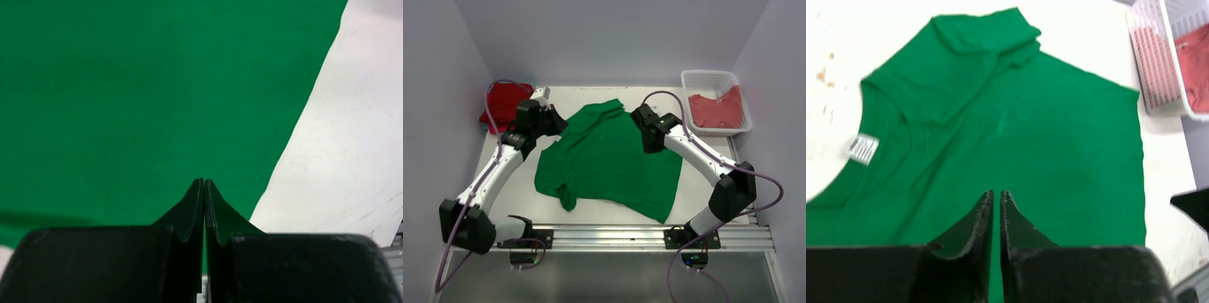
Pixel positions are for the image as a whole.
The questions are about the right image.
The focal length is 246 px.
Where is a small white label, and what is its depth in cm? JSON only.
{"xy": [864, 148], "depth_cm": 29.6}
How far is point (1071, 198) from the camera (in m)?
0.447
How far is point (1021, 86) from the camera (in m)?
0.432
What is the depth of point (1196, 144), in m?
0.695
